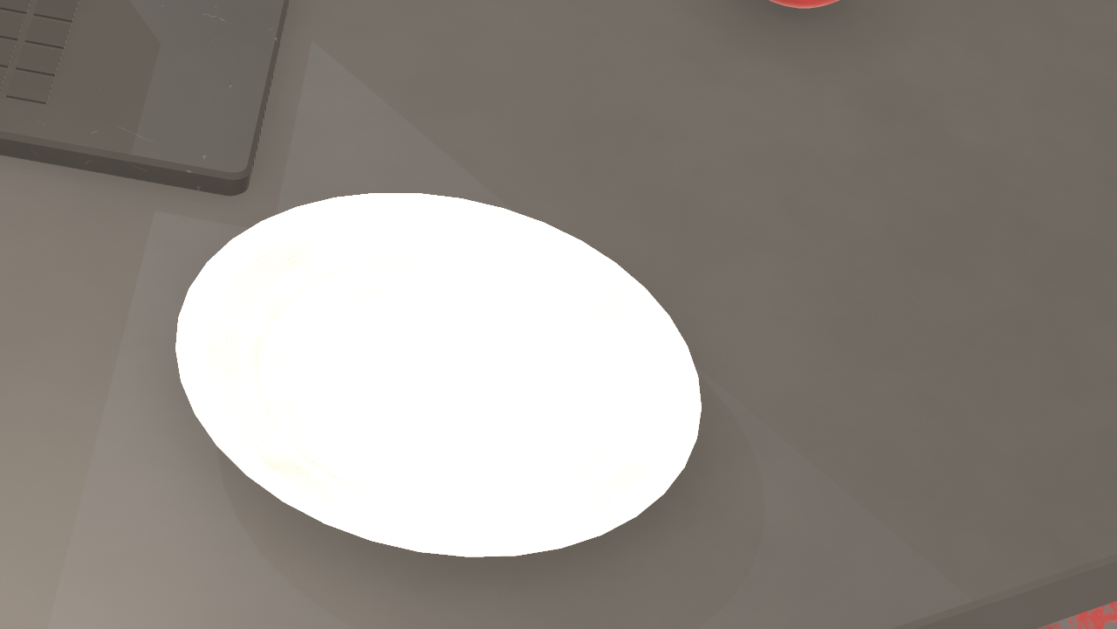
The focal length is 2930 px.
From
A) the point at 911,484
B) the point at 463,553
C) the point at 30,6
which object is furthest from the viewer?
the point at 30,6

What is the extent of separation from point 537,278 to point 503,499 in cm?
12.0

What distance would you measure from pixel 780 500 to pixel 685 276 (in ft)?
0.41

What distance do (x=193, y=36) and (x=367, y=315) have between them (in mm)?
172

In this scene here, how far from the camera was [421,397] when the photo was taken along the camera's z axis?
109.0 cm

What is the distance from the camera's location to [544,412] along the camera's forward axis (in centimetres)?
109.7

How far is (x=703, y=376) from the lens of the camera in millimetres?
1135

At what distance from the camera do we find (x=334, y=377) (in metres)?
1.09

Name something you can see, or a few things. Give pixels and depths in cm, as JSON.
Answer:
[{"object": "plate", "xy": [438, 375], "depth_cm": 110.1}]

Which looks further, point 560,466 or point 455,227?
point 455,227

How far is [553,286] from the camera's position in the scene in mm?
1141

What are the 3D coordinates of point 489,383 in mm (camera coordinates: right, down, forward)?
(-26, 26, 1104)

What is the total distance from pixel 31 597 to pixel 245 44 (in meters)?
0.32

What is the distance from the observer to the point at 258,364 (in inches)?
42.55

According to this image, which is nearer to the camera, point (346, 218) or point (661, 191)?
point (346, 218)

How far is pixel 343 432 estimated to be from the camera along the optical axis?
106.9 cm

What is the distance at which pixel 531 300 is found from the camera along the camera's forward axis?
113.8 centimetres

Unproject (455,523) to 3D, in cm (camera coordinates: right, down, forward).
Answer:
(-3.6, 7.4, 103.3)
